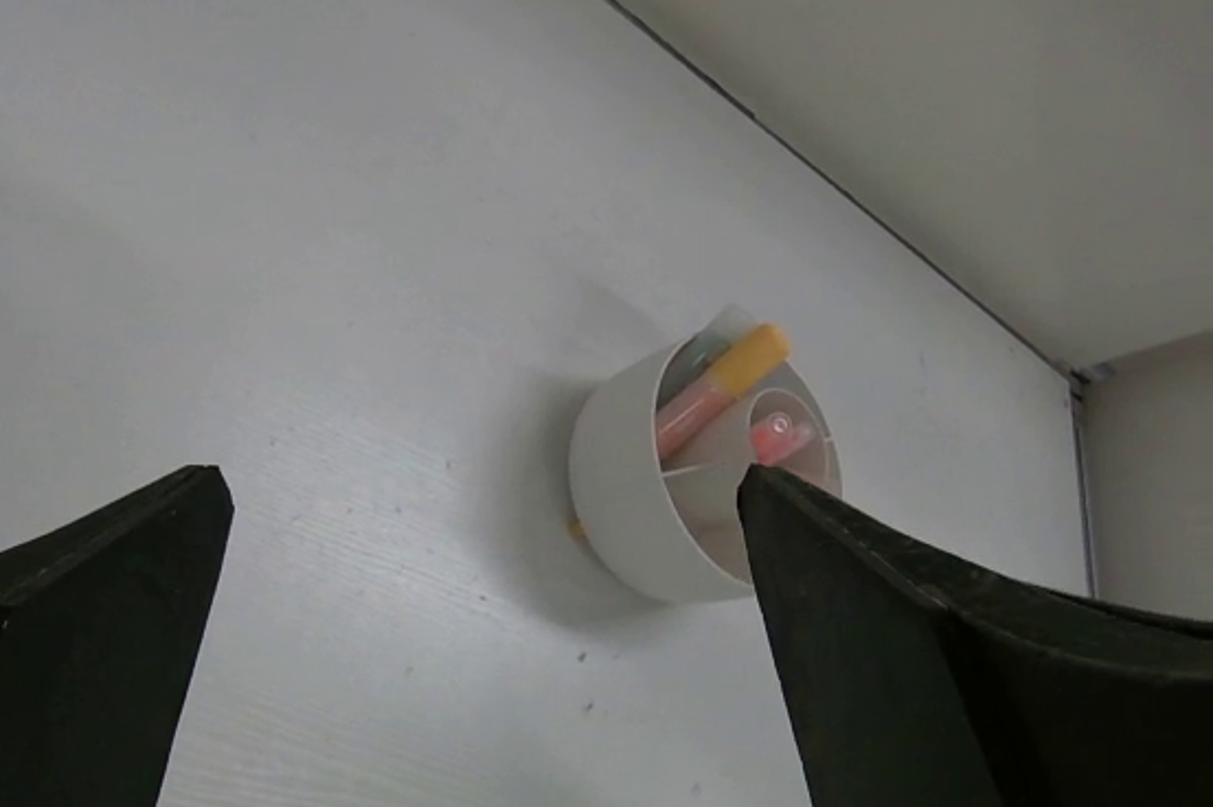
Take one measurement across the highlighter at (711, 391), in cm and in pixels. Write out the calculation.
True span ≈ 8.6 cm
Edges: (656, 439), (783, 331)
Apparent span = √((783 − 656)² + (439 − 331)²) = 167 px
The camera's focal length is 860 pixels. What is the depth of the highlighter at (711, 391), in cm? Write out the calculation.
Distance = focal length × true span / apparent span = 860 × 8.6 / 167 = 44.3 cm
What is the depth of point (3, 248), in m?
0.374
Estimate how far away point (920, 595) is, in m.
0.087
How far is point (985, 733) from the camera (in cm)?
7.4
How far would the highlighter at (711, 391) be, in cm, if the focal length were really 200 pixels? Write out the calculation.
Distance = focal length × true span / apparent span = 200 × 8.6 / 167 = 10.3 cm
